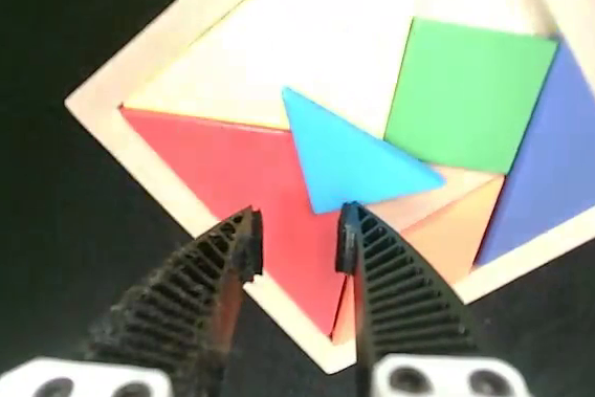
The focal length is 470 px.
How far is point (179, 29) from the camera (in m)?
0.12
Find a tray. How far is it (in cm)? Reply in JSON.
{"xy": [186, 26], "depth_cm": 11.9}
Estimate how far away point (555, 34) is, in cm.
11.8
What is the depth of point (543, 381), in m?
0.17
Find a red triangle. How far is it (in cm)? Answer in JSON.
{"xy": [240, 176], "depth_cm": 13.3}
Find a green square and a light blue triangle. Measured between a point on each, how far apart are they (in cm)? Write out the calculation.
Green square: at (469, 92), depth ≈ 12.4 cm
Light blue triangle: at (348, 160), depth ≈ 12.9 cm
Gap in the image plane ≈ 3.6 cm
Depth gap = 12.9 - 12.4 = 0.5 cm
Distance = sqrt(gap in the image plane^2 + depth gap^2) = sqrt(3.6^2 + 0.5^2) = 3.6 cm
